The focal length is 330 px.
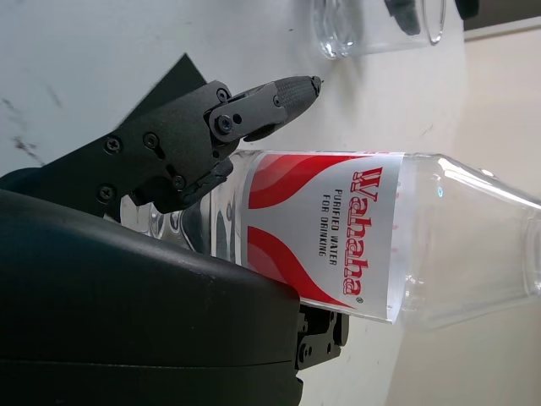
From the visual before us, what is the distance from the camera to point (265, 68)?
0.740 feet

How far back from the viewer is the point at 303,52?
0.26 m

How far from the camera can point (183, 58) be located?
0.576ft

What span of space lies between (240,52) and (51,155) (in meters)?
0.12

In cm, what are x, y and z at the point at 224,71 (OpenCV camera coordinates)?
(-3.2, -7.9, 19.8)

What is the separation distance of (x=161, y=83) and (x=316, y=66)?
0.483ft

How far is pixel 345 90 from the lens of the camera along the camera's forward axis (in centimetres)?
31.0

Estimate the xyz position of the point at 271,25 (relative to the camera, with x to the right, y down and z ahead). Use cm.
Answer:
(-0.4, -12.2, 22.6)

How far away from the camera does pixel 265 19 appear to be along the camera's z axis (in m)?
0.22

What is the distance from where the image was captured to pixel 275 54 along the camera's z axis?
0.762 feet

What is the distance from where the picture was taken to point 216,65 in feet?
0.64

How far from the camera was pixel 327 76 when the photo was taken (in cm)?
28.6
